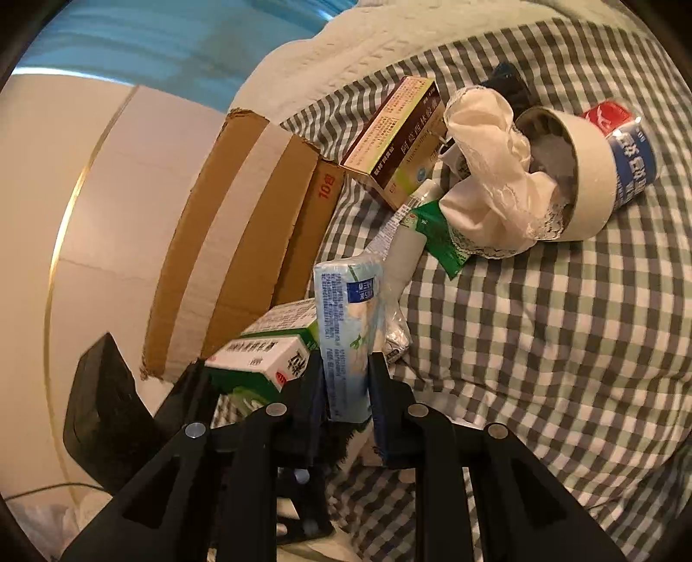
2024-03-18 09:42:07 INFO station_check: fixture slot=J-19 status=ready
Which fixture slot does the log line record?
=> The log line records fixture slot J-19.
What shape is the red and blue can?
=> Cylindrical
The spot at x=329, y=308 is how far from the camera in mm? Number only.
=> 101
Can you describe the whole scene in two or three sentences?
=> A wide-angle view looks down on a black-and-white checkered cloth with assorted household items on it, including cartons, a can, a roll of tape and a piece of pale lace-trimmed fabric. A black two-fingered gripper reaches in from the bottom and grips a light blue and white packet. A brown cardboard box stands to the left, next to pale tiles.
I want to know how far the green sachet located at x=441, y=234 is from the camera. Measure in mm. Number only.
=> 166
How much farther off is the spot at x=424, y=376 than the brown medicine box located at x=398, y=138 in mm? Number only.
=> 34
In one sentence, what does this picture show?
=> A black gripper holds a light blue and white plastic packet above a checkered cloth scattered with boxes, a can and other small items.
